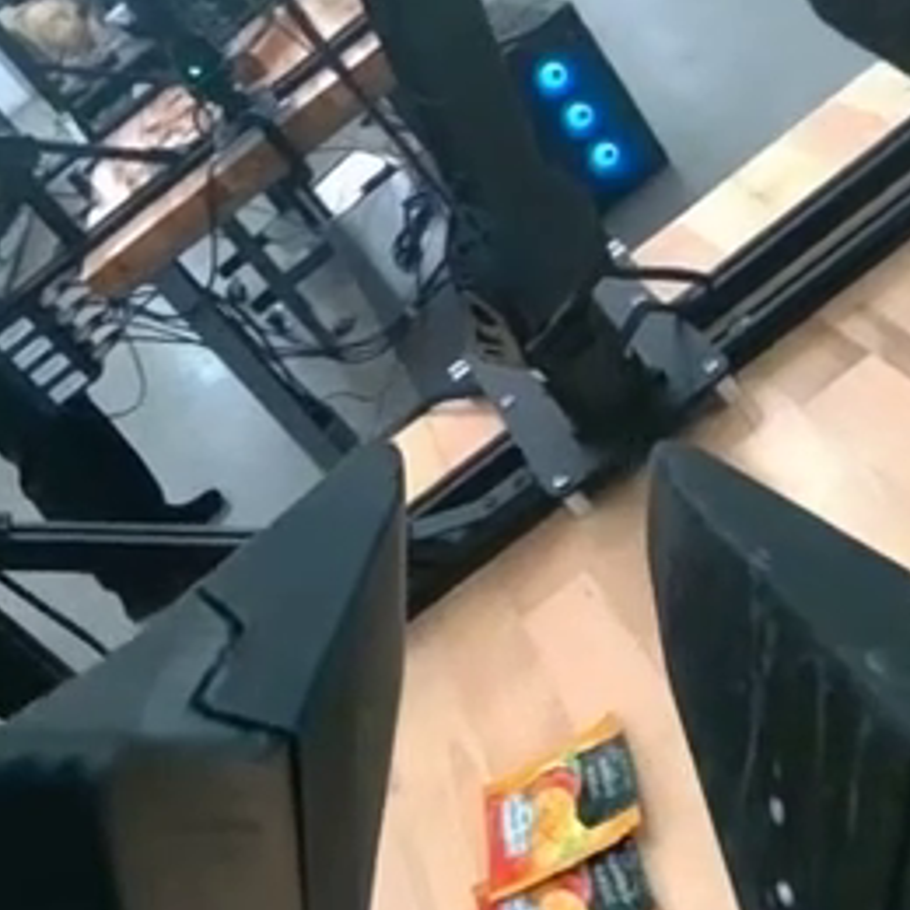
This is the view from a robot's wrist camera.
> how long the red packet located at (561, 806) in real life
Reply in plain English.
In the real world, the longest dimension of the red packet located at (561, 806) is about 7.6 centimeters.
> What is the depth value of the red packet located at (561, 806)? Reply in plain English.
In camera coordinates, the red packet located at (561, 806) has a depth of 49.8 centimeters.
